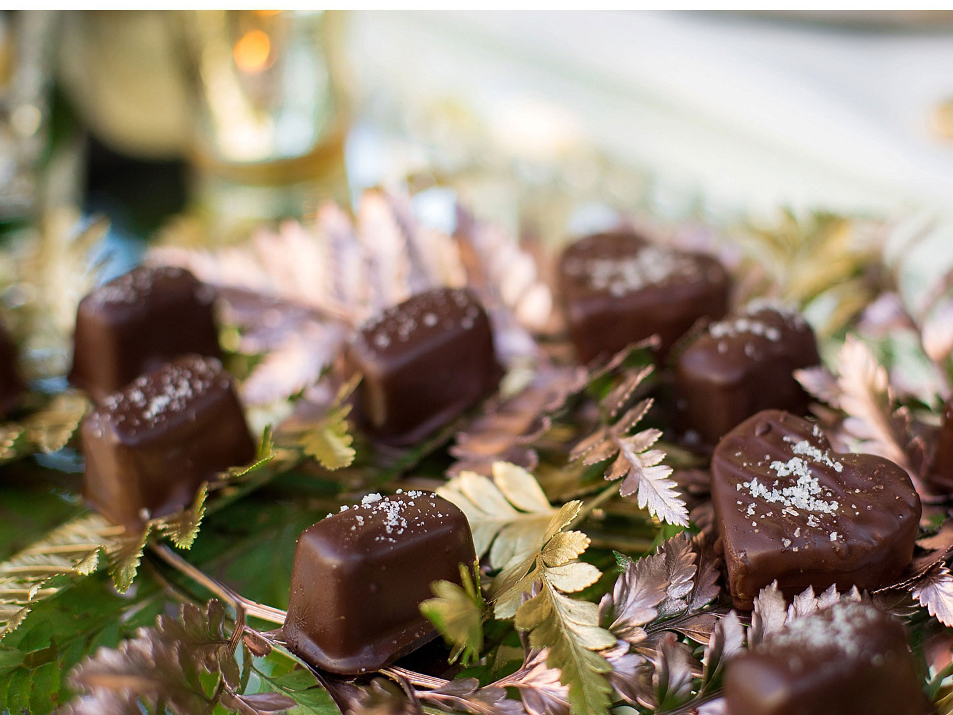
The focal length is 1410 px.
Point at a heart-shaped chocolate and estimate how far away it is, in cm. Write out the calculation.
Position in the image: (808, 509)
Edges: (709, 473), (909, 548)
Apparent size = √((909 - 709)² + (548 - 473)²) = 214 px
Real size ≈ 3.2 cm
Depth = focal length × real size / apparent size = 1410 × 3.2 / 214 = 21.1 cm
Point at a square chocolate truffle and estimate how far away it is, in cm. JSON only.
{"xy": [820, 703], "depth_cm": 18.7}
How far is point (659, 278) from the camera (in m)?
0.27
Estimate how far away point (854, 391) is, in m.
0.24
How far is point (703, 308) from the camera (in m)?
0.27
